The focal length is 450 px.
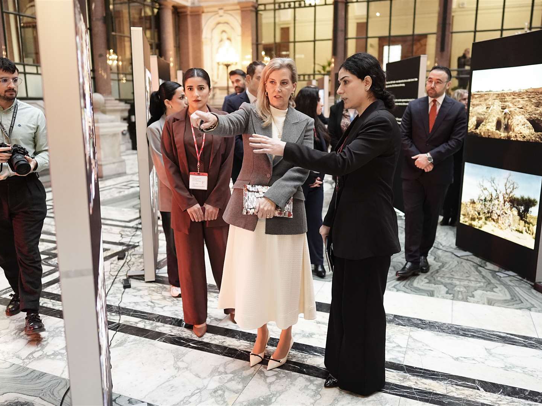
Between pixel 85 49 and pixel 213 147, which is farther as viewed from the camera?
pixel 213 147

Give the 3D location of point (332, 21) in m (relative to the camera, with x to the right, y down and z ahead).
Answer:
(2.55, -7.58, 18.84)

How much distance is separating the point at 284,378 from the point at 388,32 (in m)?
18.7

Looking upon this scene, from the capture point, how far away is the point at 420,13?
60.1 ft

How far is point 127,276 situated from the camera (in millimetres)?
4071

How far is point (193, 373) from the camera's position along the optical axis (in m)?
2.58

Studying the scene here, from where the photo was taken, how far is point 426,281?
4028 millimetres

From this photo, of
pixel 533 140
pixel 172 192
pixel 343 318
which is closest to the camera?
pixel 343 318

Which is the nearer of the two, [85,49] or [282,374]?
[85,49]

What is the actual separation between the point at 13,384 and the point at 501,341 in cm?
299

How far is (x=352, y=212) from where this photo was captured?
2184mm

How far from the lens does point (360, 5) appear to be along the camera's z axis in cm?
1914

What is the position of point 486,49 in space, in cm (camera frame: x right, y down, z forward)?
(206, -147, 434)

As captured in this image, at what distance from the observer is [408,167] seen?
4.20 metres

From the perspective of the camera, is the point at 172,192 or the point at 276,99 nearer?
the point at 276,99

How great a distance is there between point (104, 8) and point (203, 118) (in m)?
14.0

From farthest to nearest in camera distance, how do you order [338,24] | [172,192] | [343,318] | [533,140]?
[338,24] → [533,140] → [172,192] → [343,318]

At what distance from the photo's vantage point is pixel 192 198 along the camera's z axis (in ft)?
9.26

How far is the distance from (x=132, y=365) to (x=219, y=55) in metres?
13.6

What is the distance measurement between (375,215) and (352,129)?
0.43 metres

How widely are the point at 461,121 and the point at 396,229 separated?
2214 mm

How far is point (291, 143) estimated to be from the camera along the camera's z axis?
2013mm

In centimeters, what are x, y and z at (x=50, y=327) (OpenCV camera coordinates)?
(-155, 87, 315)
